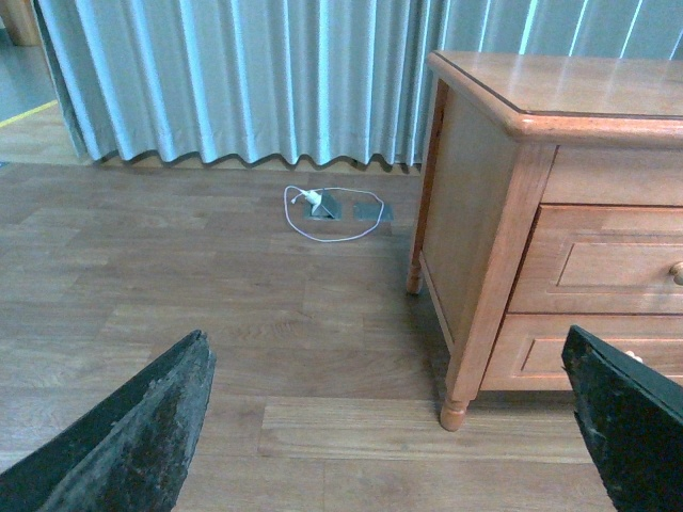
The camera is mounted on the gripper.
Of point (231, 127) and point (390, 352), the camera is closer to point (390, 352).
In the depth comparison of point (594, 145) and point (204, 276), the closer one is point (594, 145).
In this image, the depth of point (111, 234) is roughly 118.0 cm.
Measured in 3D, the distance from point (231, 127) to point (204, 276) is 71.3 cm.
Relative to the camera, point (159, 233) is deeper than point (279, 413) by 47.2 cm.
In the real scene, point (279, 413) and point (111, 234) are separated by 78.3 cm, point to point.
